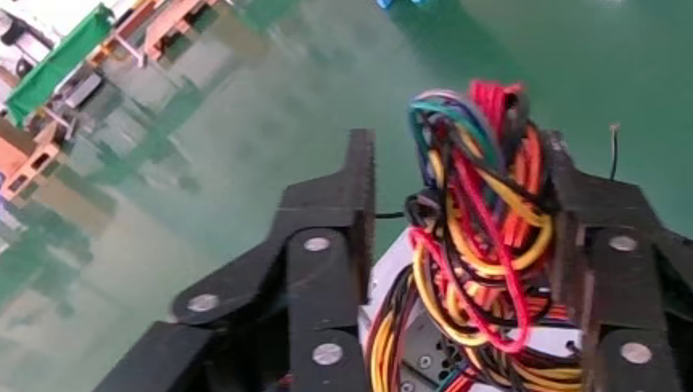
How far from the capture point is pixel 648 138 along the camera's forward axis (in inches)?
63.09

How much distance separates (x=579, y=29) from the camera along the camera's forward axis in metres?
2.092

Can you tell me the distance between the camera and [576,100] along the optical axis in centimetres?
188.5

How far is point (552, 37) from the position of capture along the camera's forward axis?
217.1cm

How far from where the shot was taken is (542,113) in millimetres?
1953

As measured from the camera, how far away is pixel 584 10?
2144 millimetres

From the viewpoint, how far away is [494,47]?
7.818ft

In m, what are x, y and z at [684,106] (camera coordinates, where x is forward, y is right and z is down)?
(1.583, 0.801, -0.211)

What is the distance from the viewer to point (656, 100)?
166.2cm

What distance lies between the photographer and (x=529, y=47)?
2.226 metres
